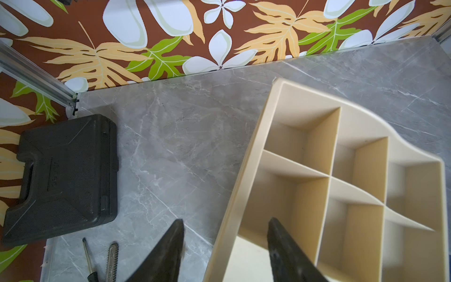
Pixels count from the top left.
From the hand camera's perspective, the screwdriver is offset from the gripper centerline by 270 mm down.
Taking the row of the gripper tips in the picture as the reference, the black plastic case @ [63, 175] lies above it.
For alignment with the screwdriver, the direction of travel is left.
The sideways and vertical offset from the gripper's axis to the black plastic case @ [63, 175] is 335 mm to the left and 124 mm down.
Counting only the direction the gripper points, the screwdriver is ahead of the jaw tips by 128 mm.
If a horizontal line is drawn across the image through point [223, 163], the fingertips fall below it.
